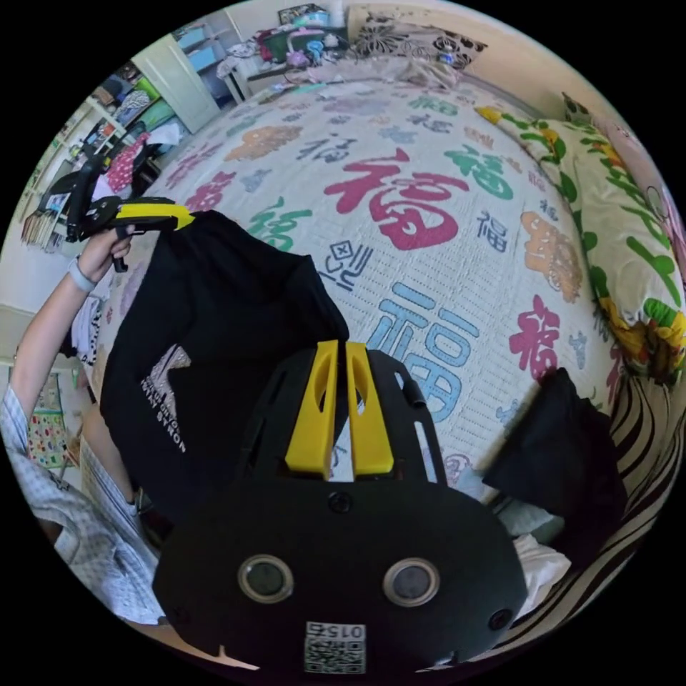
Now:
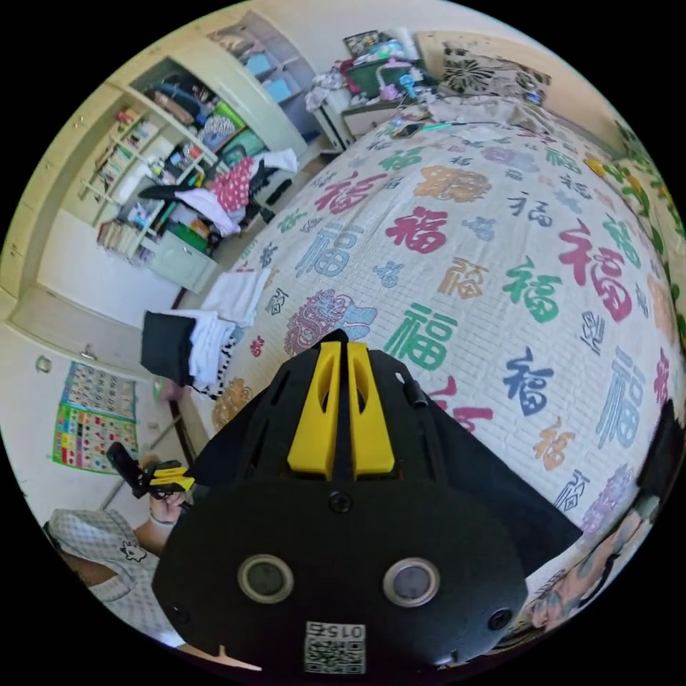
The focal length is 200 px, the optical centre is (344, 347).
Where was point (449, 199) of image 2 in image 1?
[247, 159]
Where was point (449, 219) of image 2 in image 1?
[233, 179]
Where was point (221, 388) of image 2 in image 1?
[95, 356]
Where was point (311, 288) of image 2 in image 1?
[137, 261]
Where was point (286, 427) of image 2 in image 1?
on the gripper
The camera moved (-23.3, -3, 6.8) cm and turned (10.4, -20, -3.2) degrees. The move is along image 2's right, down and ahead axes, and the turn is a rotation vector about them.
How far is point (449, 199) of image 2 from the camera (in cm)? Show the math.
In image 1: (247, 159)
Lens distortion: too large to triangulate
Estimated depth ~ 26.0 cm
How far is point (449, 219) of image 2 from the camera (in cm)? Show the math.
In image 1: (233, 179)
Lens distortion: too large to triangulate
Estimated depth ~ 25.1 cm
